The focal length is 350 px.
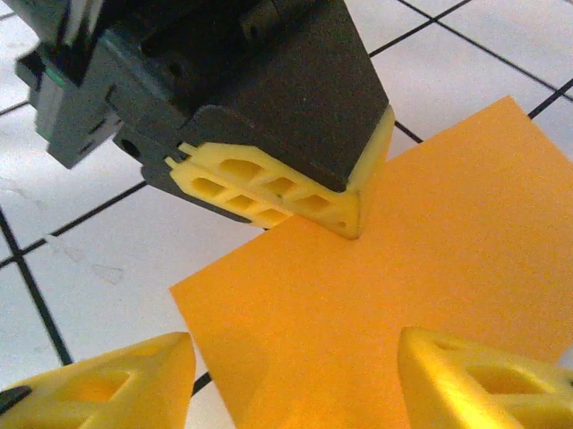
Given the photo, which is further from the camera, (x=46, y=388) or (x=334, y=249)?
(x=334, y=249)

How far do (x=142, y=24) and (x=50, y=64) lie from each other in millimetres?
25

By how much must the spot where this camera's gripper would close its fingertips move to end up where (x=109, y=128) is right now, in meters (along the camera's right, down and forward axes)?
(-0.055, -0.061, 0.012)

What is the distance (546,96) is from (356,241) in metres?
0.188

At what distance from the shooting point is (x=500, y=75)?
22.7 cm

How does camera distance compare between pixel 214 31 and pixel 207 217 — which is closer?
pixel 214 31

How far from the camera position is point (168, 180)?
0.334ft

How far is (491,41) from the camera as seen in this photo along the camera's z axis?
24.5 cm

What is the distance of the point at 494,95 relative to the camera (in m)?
0.218

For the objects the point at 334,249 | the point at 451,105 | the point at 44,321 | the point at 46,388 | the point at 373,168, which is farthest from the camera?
the point at 451,105

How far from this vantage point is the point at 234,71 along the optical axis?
76mm

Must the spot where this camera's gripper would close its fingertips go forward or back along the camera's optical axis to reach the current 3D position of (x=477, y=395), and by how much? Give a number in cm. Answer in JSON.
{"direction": "back", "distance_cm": 3.4}

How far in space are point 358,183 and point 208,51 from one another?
0.045 m

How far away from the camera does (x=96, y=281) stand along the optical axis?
15.7 centimetres

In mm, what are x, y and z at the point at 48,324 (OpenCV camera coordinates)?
(-100, 45, 147)

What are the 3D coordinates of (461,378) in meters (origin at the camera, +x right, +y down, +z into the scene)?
(0.032, 0.029, 0.064)

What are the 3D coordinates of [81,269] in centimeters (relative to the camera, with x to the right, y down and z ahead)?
(-9.3, 2.3, 16.0)

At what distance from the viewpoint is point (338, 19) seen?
3.64 inches

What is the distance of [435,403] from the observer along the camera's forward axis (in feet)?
0.232

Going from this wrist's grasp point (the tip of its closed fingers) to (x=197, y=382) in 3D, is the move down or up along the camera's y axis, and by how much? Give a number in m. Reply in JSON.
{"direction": "down", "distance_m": 0.030}

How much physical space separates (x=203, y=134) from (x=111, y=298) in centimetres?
11.2

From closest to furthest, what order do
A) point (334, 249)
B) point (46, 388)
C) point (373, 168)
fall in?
point (46, 388)
point (373, 168)
point (334, 249)

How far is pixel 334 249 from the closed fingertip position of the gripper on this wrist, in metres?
0.035

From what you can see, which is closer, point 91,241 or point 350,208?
point 350,208

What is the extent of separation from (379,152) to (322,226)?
1.15 inches

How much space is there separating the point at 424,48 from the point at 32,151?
0.829 ft

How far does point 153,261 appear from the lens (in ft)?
0.532
